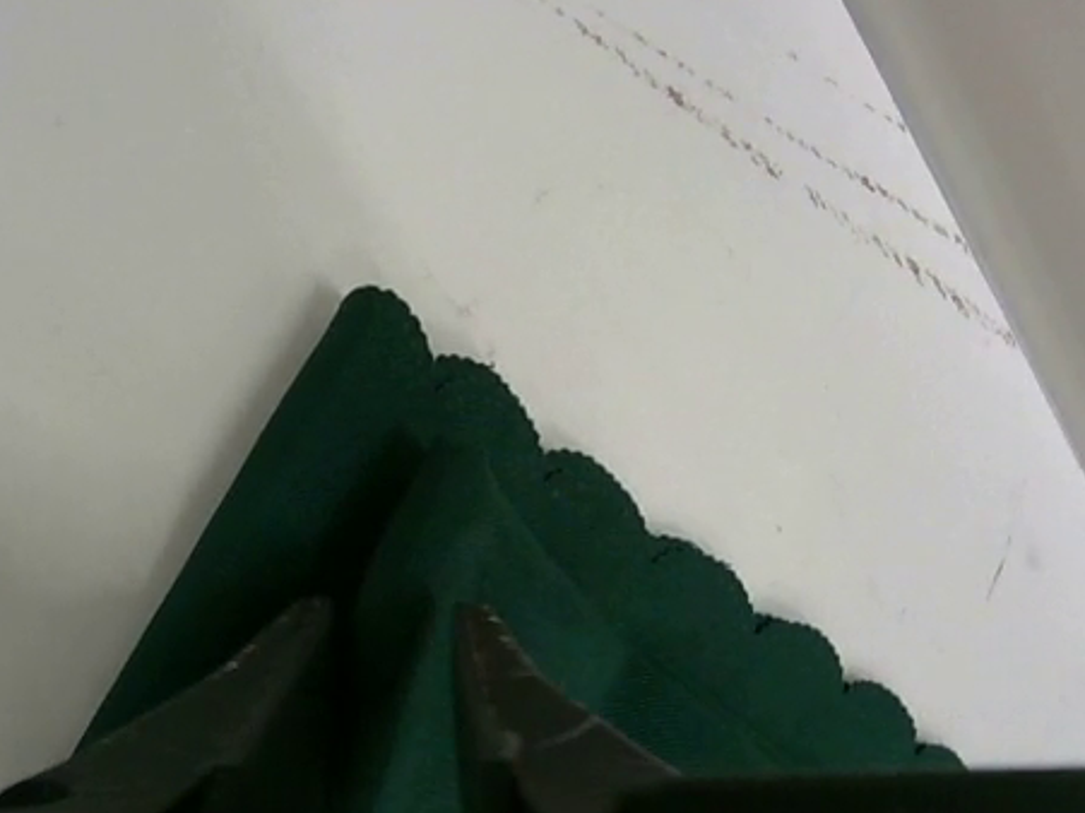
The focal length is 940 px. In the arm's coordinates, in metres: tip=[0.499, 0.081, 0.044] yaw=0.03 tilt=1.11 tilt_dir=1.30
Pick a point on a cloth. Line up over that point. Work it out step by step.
Cloth: pixel (400, 494)
Going straight down, the gripper lands at: (370, 625)
Gap right in the picture ≈ 0.008 m
Gap up in the picture ≈ 0.024 m
Picture right, in the arm's axes = (cos(yaw), sin(yaw)) = (cos(0.03), sin(0.03)) = (1.000, 0.030)
Picture up, in the arm's axes = (-sin(yaw), cos(yaw)) = (-0.030, 1.000)
Move = gap right × picture right + gap up × picture up = 0.008 × (1.000, 0.030) + 0.024 × (-0.030, 1.000) = (0.007, 0.024) m
Goal = tip + move = (0.499, 0.081) + (0.007, 0.024) = (0.506, 0.105) m
Length of the move = √(0.007² + 0.024²) = 0.025 m
Lined up to begin with (within 0.02 m)? 0.025 ≥ 0.02, so no
